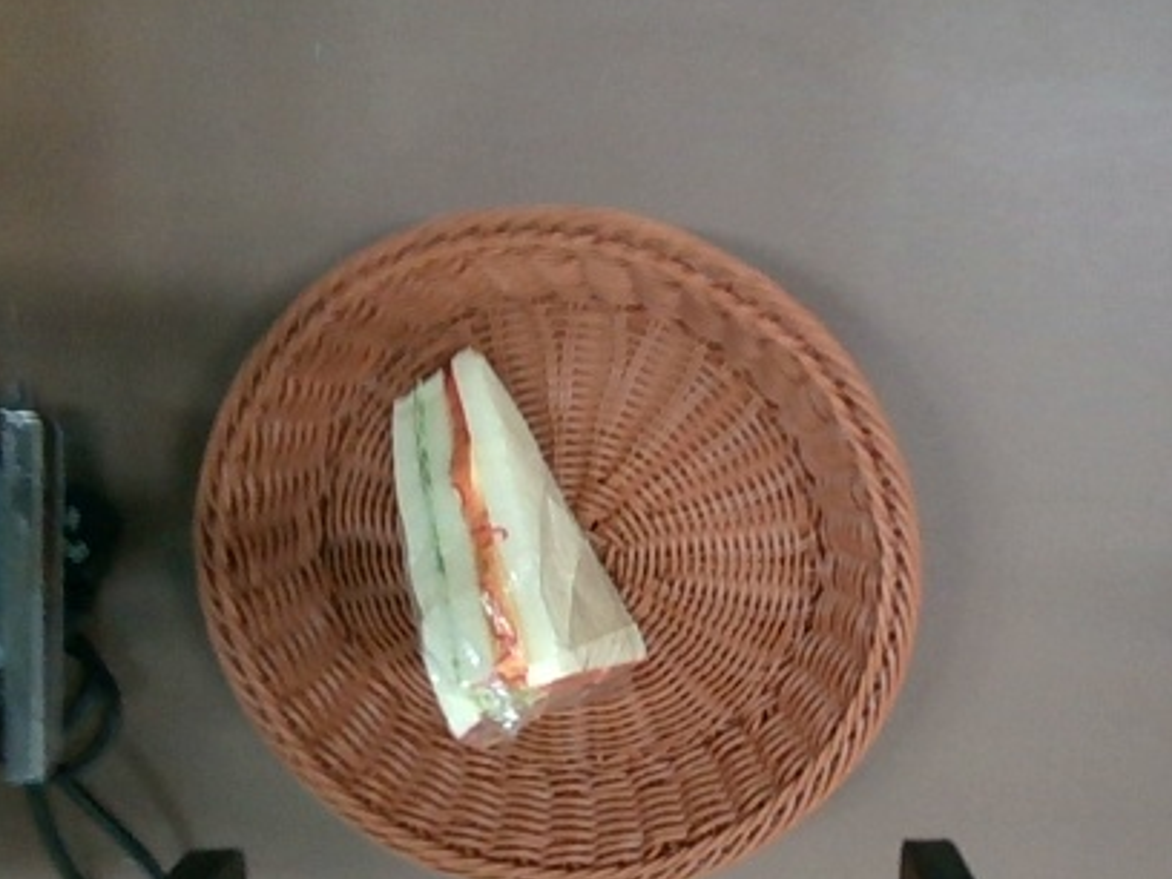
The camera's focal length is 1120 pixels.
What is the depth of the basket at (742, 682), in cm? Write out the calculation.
Real size ≈ 28.9 cm
Opposite edges: (193, 552), (917, 552)
Apparent size = 917 - 193 = 724 px
Distance from the camera = focal length · real size / apparent size = 1120 · 28.9 / 724 = 44.7 cm
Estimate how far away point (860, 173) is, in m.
0.455
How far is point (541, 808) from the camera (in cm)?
49.5
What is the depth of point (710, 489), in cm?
47.9
